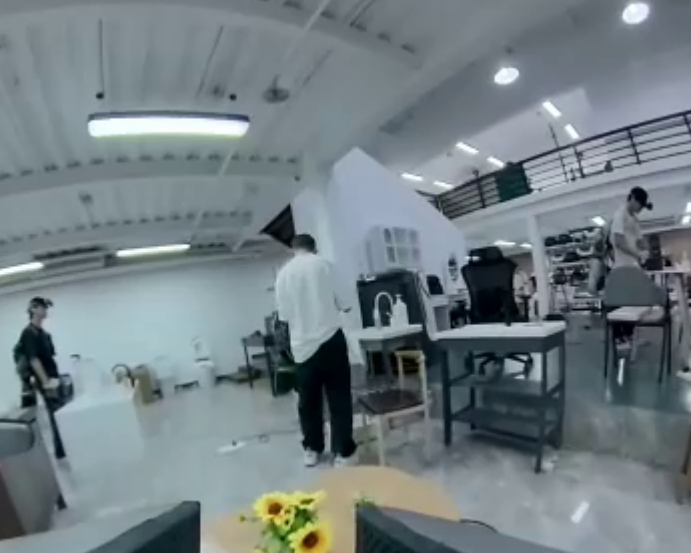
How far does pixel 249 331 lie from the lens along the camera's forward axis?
5.730 metres

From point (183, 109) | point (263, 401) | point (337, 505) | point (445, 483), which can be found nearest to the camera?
point (337, 505)

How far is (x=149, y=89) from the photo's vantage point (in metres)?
1.928

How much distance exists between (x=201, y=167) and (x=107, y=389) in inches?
105.92

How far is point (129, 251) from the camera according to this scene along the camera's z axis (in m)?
4.287

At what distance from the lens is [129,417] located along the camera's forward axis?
197.6 centimetres

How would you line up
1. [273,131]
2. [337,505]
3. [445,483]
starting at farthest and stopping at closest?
[273,131], [445,483], [337,505]

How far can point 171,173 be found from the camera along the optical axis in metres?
2.860

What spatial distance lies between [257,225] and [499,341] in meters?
4.160

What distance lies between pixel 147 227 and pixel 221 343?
8.435 ft

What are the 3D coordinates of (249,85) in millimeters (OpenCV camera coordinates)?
(-685, -1587, 2305)

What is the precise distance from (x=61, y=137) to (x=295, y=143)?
229.5 cm

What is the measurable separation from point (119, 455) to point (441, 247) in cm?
581.5

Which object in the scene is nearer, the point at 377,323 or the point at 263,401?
the point at 377,323

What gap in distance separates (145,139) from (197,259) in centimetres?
311.8

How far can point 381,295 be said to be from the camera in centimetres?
277.5

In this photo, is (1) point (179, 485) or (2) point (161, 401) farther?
(2) point (161, 401)

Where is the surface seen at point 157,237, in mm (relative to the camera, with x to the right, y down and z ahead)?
(-3031, -795, 4479)

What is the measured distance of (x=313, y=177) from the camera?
3489 millimetres

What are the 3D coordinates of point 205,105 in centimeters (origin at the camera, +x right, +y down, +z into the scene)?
(-109.0, -152.1, 235.9)

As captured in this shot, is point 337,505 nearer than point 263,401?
Yes

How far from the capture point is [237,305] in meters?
5.694

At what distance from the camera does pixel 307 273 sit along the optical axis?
1.832m
